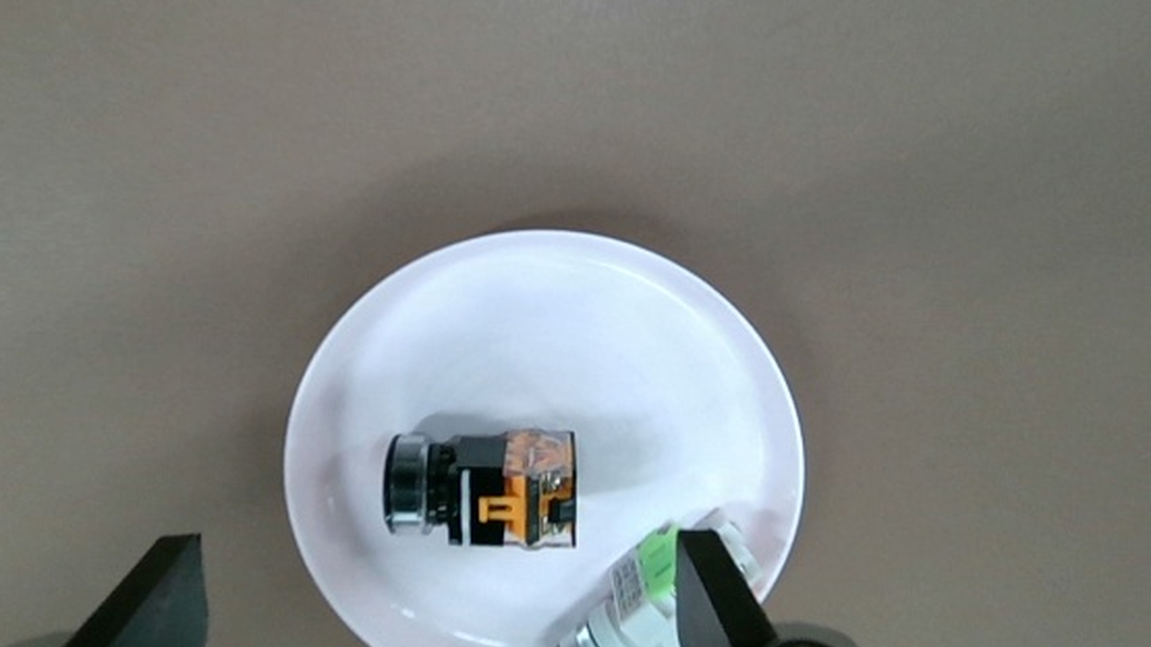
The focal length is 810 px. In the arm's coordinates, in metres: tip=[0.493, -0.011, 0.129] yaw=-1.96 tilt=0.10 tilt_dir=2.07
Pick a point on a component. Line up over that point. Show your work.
Component: pixel (498, 490)
Spot straight below the gripper: (479, 351)
Error right in the picture: about 0.007 m
Error up in the picture: about -0.039 m
Picture right, in the arm's axes = (cos(yaw), sin(yaw)) = (cos(-1.96), sin(-1.96)) = (-0.379, -0.925)
Picture up, in the arm's axes = (-sin(yaw), cos(yaw)) = (0.925, -0.379)
Move = error right * picture right + error up * picture up = 0.007 * (-0.379, -0.925) + (-0.039) * (0.925, -0.379) = (-0.039, 0.008) m
Target = tip + move = (0.493, -0.011) + (-0.039, 0.008) = (0.454, -0.003) m
Distance to move = sqrt((-0.039)^2 + 0.008^2) = 0.040 m
Already lined up (within 0.02 m)? 0.040 >= 0.02, so no
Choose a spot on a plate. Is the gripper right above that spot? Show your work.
Plate: pixel (585, 334)
Spot straight below the gripper: (479, 351)
Error right in the picture: about 0.038 m
Error up in the picture: about 0.007 m
Picture right, in the arm's axes = (cos(yaw), sin(yaw)) = (cos(-1.96), sin(-1.96)) = (-0.379, -0.925)
Picture up, in the arm's axes = (-sin(yaw), cos(yaw)) = (0.925, -0.379)
Move = error right * picture right + error up * picture up = 0.038 * (-0.379, -0.925) + 0.007 * (0.925, -0.379) = (-0.008, -0.038) m
Target = tip + move = (0.493, -0.011) + (-0.008, -0.038) = (0.485, -0.049) m
Distance to move = sqrt((-0.008)^2 + (-0.038)^2) = 0.039 m
Lined up (within 0.02 m)? 0.039 >= 0.02, so no
